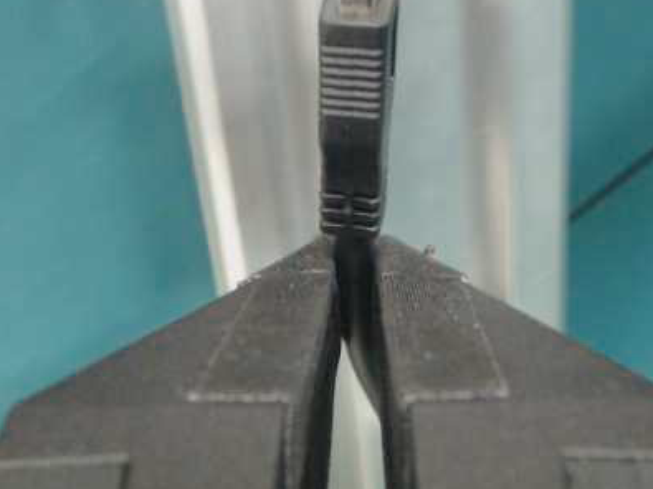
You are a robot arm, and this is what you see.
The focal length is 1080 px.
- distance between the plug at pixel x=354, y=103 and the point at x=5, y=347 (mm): 118
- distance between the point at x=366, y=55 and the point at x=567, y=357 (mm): 38
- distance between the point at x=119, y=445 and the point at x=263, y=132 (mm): 110
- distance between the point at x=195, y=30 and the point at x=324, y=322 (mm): 75
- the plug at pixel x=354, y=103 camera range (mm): 119
